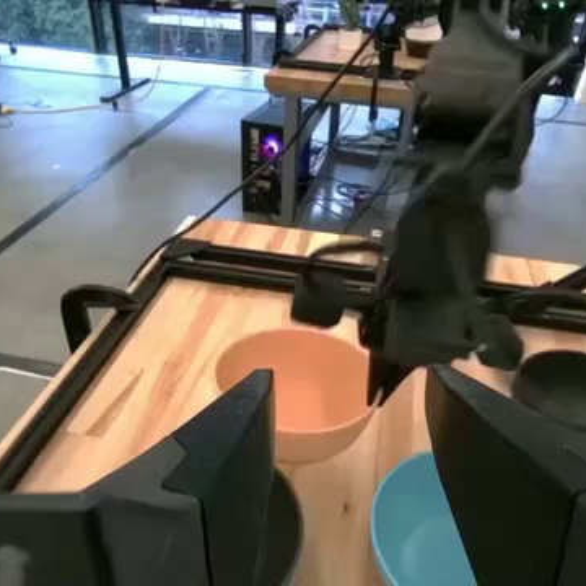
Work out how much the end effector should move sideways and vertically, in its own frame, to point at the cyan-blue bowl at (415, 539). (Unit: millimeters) 85 mm to the right, 280 mm down.
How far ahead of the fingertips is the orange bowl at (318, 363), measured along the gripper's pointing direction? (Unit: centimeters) Approximately 36.6 cm.
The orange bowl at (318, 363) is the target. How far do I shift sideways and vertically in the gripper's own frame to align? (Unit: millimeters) 6 mm to the right, 180 mm down.
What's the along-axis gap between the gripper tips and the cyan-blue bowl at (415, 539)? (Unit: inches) Approximately 9.6 in.
